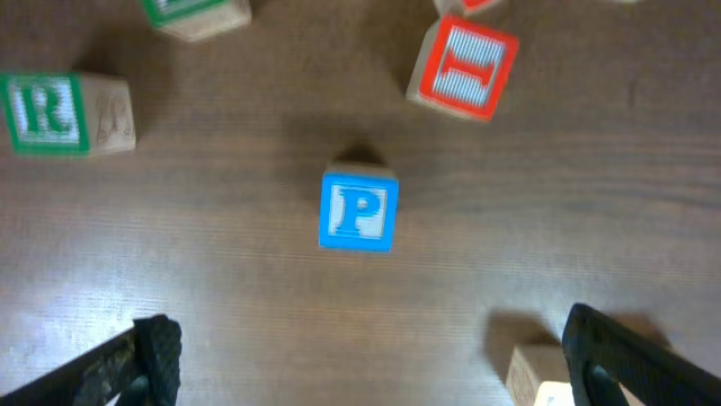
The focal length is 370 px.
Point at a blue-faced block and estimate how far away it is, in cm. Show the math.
Position in the image: (358, 199)
Endpoints: (356, 250), (361, 173)
Size in the image = √((361 - 356)² + (250 - 173)²) = 77 px
Physical size ≈ 3.2 cm
Distance from the camera = focal length × physical size / size in the image = 370 × 3.2 / 77 = 15.4 cm
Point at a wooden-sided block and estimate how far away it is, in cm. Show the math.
Position in the image: (194, 20)
Endpoints: (151, 20), (250, 20)
Size in the image = 250 - 151 = 99 px
Physical size ≈ 3.9 cm
Distance from the camera = focal length × physical size / size in the image = 370 × 3.9 / 99 = 14.6 cm
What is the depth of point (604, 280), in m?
0.19
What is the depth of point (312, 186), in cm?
17.6
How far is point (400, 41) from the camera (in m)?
0.16
